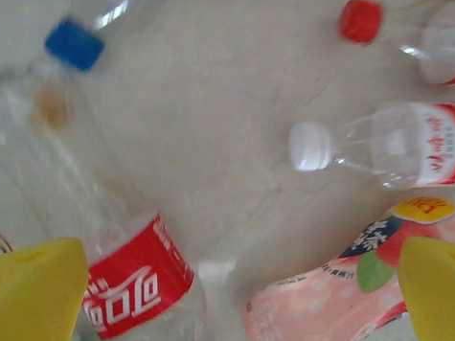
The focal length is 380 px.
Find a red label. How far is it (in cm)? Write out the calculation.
Location: (131, 287)
Edge pixels: (84, 311), (179, 252)
Apparent size = sqrt((179 - 84)^2 + (311 - 252)^2) = 112 px
True size ≈ 6.1 cm
Depth = focal length * true size / apparent size = 380 * 6.1 / 112 = 20.7 cm
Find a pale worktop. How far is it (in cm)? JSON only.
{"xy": [227, 76], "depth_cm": 27.5}
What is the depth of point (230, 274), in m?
0.275
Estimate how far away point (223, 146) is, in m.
0.274
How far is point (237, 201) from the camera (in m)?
0.276
